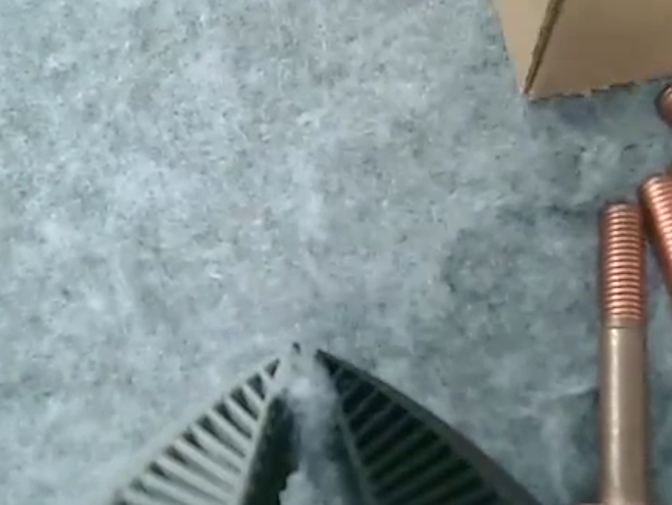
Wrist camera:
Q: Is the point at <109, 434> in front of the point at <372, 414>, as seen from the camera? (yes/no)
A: no
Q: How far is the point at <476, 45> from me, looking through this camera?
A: approximately 171 mm
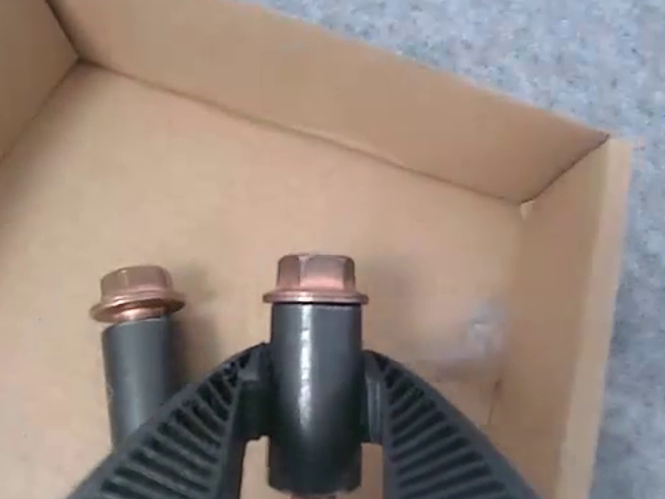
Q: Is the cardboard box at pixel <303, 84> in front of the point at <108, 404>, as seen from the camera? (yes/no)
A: no
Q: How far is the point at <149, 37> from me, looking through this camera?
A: approximately 159 mm
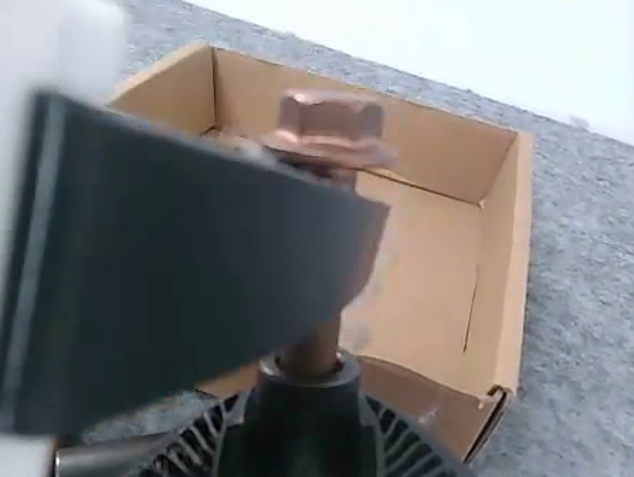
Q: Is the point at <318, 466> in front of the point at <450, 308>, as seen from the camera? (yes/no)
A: yes
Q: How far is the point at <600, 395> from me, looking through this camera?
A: approximately 213 mm
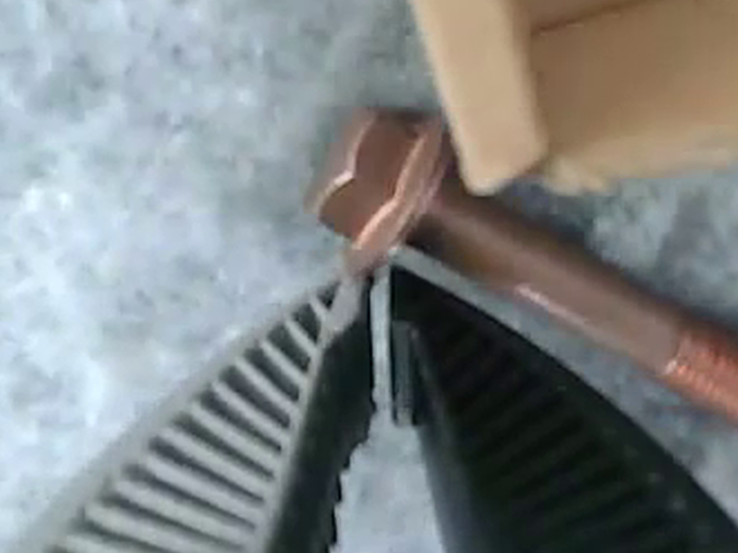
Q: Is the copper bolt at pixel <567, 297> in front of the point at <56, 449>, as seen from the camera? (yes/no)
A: yes
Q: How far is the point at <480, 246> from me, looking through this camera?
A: approximately 118 mm
